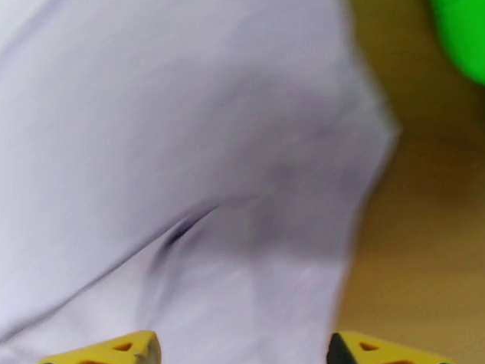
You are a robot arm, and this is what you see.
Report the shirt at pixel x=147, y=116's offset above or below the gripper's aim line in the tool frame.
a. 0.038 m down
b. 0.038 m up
b
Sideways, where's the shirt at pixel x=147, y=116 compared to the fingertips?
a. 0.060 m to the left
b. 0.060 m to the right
a
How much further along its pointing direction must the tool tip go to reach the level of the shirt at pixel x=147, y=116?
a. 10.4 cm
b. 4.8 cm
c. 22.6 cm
a
